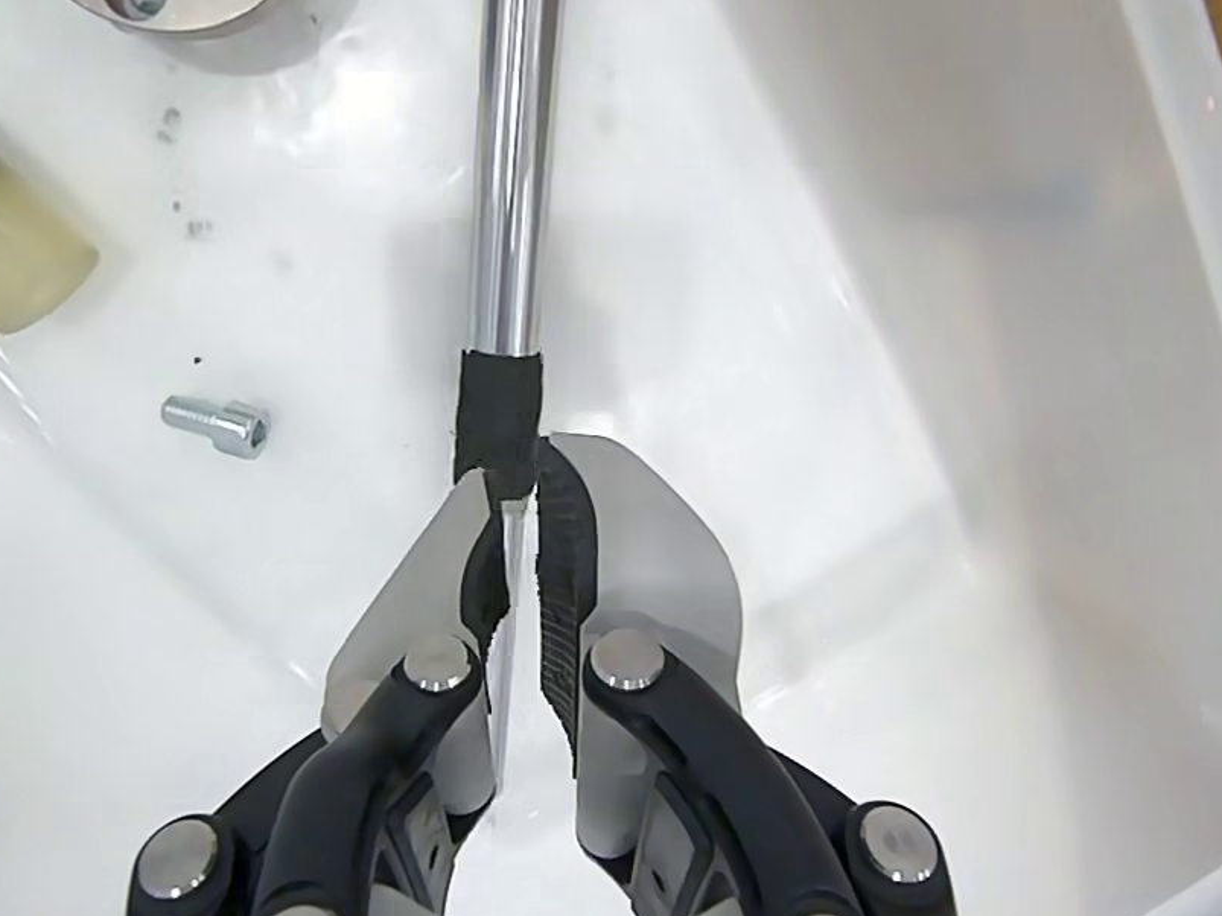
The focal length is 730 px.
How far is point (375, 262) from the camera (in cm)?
16.3
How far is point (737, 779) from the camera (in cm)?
7.3
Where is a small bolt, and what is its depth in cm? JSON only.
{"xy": [235, 426], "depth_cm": 16.6}
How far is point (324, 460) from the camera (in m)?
0.18
